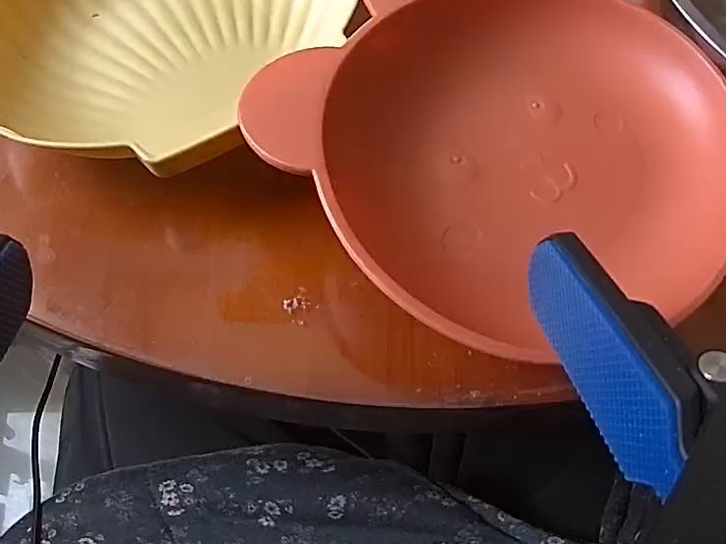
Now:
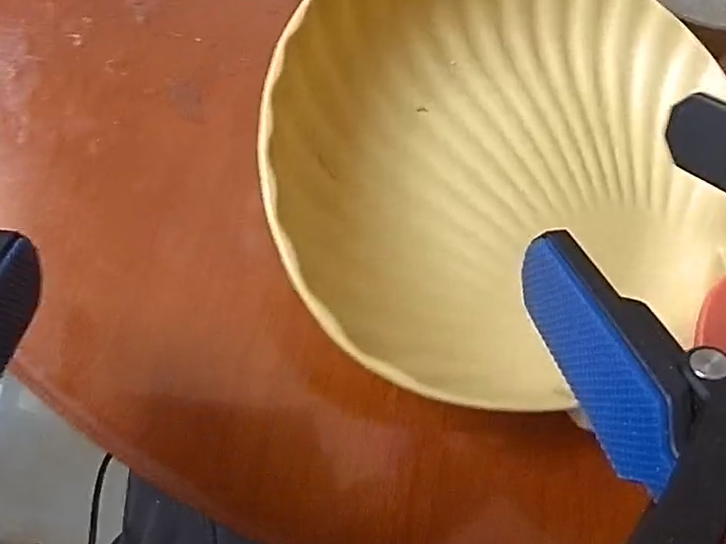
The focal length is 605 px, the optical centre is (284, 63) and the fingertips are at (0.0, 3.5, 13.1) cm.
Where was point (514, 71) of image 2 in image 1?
out of view
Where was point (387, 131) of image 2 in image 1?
[68, 28]
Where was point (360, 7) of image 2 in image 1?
out of view
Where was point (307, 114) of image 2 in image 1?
[8, 28]
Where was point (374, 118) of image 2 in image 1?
[59, 21]
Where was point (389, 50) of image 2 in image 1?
out of view
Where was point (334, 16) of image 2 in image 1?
out of view
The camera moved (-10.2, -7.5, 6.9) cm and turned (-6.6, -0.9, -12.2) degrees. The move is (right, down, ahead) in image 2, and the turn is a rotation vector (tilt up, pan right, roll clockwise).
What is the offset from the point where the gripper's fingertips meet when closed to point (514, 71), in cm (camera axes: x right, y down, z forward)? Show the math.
In image 1: out of view, so can't triangulate
Estimated depth ≈ 17.2 cm
Right of the camera ≈ 6.9 cm
Down from the camera ≈ 0.2 cm
From the fingertips = (right, down, depth) - fingertips = (6.9, 0.2, 17.2) - (0.0, 3.5, 13.1) = (6.9, -3.3, 4.1) cm
Between the fingers? no
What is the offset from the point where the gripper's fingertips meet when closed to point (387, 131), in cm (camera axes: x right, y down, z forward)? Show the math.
In image 1: (68, 28)
Lens distortion: small
Without the rotation = (68, 28) rotated by (6.6, 0.9, 12.2) degrees = (95, -87)
Parallax in x = 95 - 387 = -292 px
Pixels from centre = 95 - 284 = -189 px
Depth = (focal length × move right - pixels from centre × move ahead) / parallax = (605 × (-10.2) - (-189) × 6.9) / (-292) = (-6171 - (-1304.1)) / (-292) = -4866.9 / (-292) = 16.7 cm
Right of the camera = (x - centre x) × depth / focal length = (387 - 284) × 16.7 / 605 = 2.8 cm
Down from the camera = (y - centre y) × depth / focal length = (131 - 63) × 16.7 / 605 = 1.9 cm
From the fingertips = (right, down, depth) - fingertips = (2.8, 1.9, 16.7) - (0.0, 3.5, 13.1) = (2.8, -1.6, 3.6) cm
Between the fingers? no
